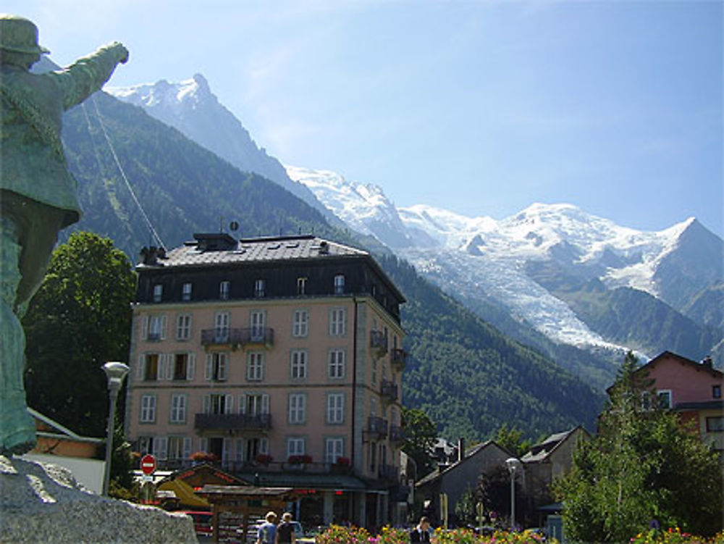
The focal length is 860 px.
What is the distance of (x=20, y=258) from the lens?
9.40m

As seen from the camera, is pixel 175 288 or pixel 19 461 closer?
pixel 19 461

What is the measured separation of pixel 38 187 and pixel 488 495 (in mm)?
61040

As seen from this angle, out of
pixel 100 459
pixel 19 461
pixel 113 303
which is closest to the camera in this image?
pixel 19 461

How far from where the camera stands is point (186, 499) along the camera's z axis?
31547 mm

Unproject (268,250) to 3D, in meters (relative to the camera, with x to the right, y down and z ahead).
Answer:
(-5.81, -1.30, 53.25)

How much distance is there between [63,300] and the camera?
48.4 m

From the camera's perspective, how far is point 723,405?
154 feet

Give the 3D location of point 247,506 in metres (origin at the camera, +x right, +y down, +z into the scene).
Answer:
(-3.17, 6.47, 23.70)

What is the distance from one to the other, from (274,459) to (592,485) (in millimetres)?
23867

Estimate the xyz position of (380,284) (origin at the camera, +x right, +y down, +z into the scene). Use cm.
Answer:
(117, 78, 5453)

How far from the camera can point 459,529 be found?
18.3 metres

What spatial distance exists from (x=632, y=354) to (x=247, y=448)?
2249 cm

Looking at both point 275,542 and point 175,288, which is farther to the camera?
point 175,288

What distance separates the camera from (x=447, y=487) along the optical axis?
7675 centimetres

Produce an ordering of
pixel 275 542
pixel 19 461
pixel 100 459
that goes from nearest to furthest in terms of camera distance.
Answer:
1. pixel 19 461
2. pixel 275 542
3. pixel 100 459

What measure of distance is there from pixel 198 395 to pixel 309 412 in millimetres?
7070

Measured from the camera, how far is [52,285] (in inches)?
1909

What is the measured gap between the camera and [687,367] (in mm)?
50344

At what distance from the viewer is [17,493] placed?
24.1 feet

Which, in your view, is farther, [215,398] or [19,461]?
[215,398]

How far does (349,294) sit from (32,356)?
17.7 metres

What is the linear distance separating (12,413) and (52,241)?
2.24 m
